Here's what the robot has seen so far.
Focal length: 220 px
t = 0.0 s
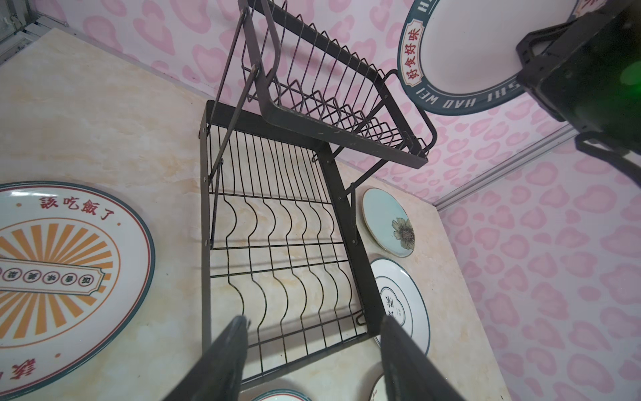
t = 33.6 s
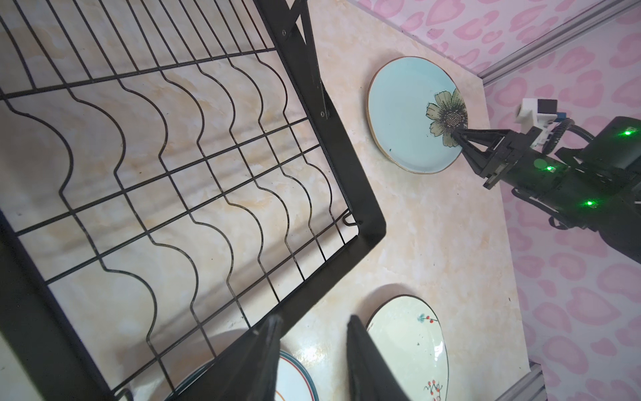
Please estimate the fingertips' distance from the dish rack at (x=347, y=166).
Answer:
Approximately 206 mm.
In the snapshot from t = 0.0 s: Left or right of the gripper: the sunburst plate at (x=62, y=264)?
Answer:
Left.
